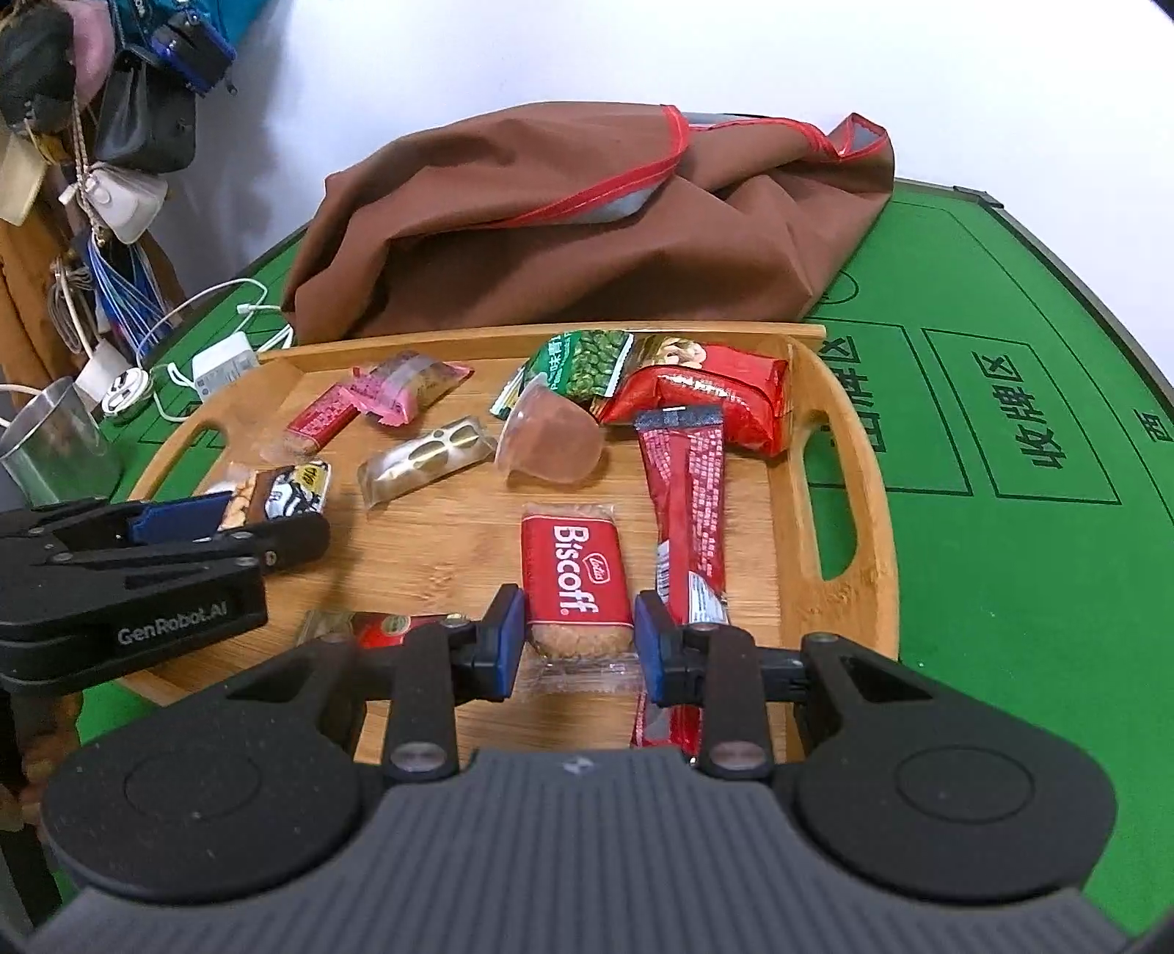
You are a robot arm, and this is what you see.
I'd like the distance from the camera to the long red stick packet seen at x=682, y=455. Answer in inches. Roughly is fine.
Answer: 8 inches
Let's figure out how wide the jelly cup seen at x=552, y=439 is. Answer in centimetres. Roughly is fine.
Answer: 4 centimetres
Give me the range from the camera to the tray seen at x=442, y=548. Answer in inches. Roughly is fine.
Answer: 9 inches
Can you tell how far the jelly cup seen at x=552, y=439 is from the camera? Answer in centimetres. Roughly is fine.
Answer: 23 centimetres
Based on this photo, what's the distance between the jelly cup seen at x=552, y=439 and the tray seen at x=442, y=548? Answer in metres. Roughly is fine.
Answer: 0.07 metres
